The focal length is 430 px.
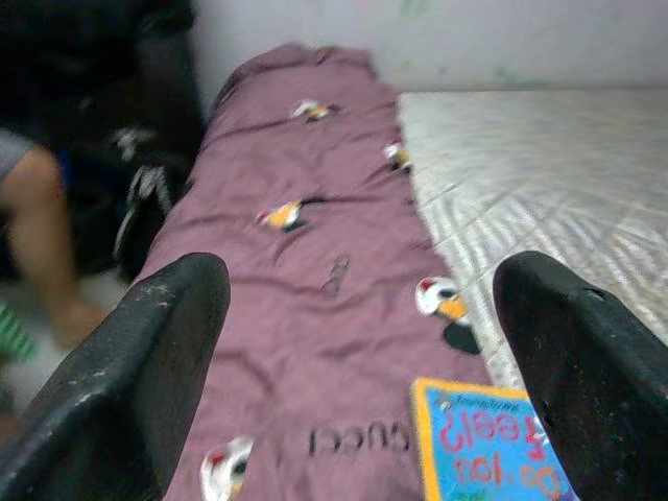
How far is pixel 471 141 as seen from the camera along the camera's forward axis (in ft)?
3.367

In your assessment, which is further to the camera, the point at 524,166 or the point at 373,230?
the point at 524,166

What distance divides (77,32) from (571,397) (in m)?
1.103

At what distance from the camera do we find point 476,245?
695mm

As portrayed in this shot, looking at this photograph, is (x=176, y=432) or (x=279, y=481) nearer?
(x=176, y=432)

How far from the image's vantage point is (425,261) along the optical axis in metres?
0.628

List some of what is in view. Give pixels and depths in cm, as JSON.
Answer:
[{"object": "book", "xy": [492, 448], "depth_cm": 40.2}]

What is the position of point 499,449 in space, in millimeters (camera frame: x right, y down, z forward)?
(153, 190, 402)

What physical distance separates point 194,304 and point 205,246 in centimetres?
63.3

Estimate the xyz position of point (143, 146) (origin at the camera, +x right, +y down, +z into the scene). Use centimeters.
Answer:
(-50.2, -26.6, 109.1)

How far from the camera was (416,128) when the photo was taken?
1.099m

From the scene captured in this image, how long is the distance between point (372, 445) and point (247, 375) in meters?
0.170

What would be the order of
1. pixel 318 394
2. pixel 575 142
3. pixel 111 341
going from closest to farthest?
pixel 111 341 → pixel 318 394 → pixel 575 142

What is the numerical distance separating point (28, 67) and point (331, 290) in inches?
35.18

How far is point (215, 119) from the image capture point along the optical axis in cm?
110.0

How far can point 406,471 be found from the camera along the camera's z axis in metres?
0.371

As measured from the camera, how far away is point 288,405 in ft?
1.392

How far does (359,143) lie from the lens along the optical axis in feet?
3.104
